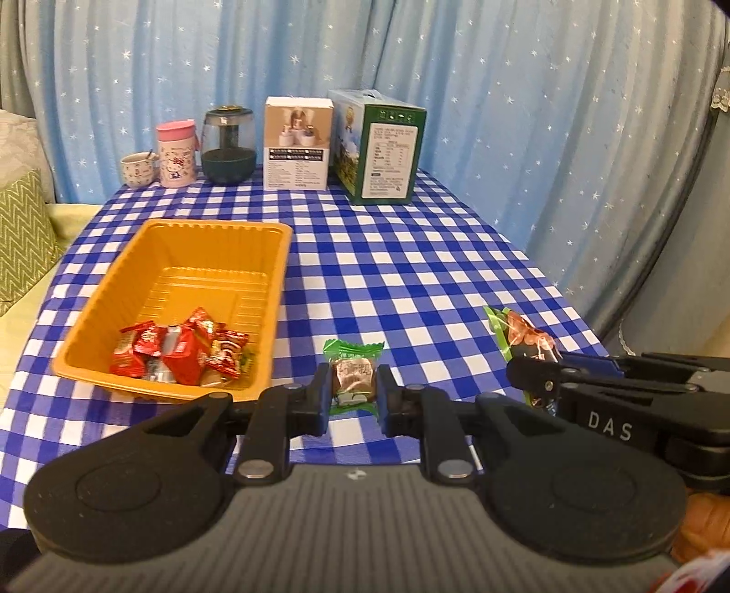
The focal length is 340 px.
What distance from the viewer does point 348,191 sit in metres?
0.673

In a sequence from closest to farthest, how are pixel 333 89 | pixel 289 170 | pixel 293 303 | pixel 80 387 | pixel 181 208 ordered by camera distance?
1. pixel 80 387
2. pixel 293 303
3. pixel 181 208
4. pixel 289 170
5. pixel 333 89

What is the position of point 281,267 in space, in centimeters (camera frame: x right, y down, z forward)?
(-8.3, -2.4, 37.5)

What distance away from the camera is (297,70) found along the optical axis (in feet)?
2.679

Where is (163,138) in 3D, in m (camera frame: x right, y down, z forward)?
(-0.414, -0.324, 0.600)

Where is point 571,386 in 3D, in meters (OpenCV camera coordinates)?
(0.095, 0.043, 0.122)

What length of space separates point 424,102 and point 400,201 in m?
0.405

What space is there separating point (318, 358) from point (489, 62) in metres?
0.903

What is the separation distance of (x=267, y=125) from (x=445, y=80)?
0.543 meters

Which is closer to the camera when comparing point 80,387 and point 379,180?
point 80,387

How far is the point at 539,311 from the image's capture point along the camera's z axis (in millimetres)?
472

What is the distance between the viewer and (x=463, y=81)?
79.4cm

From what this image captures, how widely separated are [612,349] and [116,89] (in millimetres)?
2068

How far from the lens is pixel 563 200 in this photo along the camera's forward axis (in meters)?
0.979

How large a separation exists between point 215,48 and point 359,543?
1.057 metres

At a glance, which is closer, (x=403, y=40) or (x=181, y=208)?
(x=181, y=208)

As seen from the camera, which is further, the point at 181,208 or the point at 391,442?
the point at 181,208

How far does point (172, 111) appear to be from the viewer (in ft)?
2.753

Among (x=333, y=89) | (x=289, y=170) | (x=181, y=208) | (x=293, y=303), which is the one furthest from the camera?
(x=333, y=89)

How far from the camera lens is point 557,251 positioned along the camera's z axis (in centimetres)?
108.1

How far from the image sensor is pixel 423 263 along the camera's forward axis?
53.3 centimetres

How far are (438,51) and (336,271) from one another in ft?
2.379

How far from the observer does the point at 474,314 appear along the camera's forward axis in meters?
0.451
